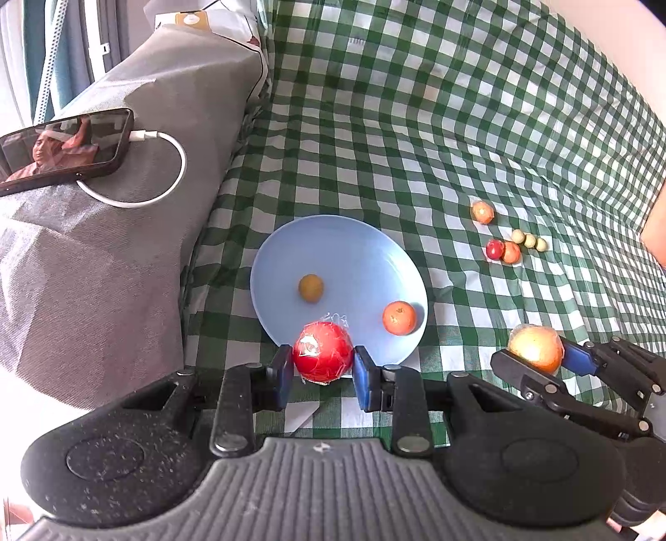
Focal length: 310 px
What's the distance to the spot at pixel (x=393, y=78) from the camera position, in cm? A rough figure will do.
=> Depth: 52 centimetres.
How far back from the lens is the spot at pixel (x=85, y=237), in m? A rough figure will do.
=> It's 0.16 metres away.
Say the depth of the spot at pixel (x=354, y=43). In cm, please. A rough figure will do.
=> Its depth is about 47 centimetres.
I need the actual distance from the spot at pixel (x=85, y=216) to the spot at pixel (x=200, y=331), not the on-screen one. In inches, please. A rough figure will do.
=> Somewhere around 6 inches.
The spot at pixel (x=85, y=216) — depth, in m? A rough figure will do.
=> That's 0.16 metres.
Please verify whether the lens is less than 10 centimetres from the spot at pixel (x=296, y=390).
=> no
